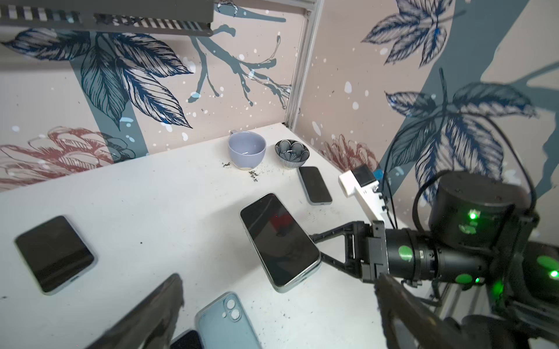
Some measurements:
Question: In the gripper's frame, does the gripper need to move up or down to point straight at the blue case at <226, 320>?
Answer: down

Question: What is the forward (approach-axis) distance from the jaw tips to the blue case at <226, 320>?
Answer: approx. 0.134 metres

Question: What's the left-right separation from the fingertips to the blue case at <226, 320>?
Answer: 0.087 metres to the left

